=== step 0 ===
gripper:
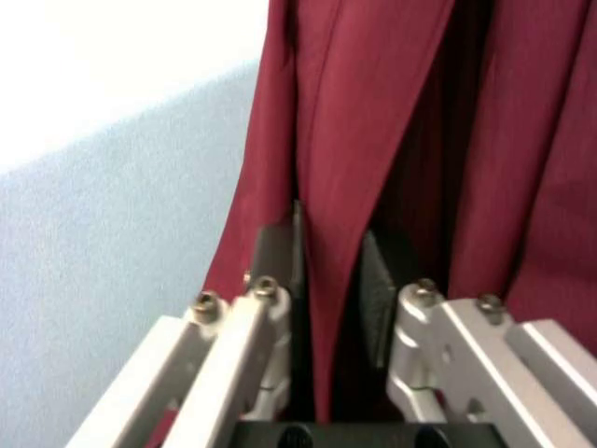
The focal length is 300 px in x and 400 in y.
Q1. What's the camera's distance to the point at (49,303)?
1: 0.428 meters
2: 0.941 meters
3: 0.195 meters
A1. 1

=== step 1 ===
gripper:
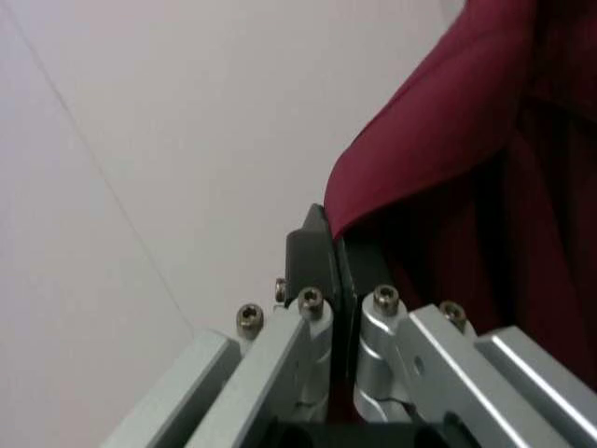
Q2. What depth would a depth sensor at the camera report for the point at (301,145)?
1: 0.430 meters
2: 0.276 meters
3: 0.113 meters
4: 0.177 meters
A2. 1

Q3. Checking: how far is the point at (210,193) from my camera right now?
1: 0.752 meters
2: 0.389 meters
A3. 2

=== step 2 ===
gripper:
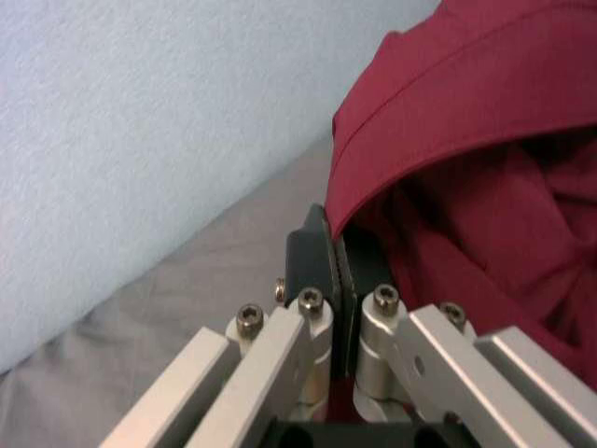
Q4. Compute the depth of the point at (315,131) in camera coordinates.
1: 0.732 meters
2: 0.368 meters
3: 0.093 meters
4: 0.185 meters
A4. 2

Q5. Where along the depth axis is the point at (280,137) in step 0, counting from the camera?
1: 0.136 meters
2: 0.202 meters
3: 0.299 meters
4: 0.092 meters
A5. 1

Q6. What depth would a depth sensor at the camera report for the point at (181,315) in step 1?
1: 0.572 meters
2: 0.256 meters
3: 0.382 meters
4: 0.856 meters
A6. 3

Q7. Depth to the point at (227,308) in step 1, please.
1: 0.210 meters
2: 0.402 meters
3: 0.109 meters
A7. 2

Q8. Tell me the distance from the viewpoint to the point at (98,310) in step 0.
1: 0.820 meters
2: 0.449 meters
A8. 2

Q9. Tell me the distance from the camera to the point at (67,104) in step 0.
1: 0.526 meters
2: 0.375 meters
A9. 1

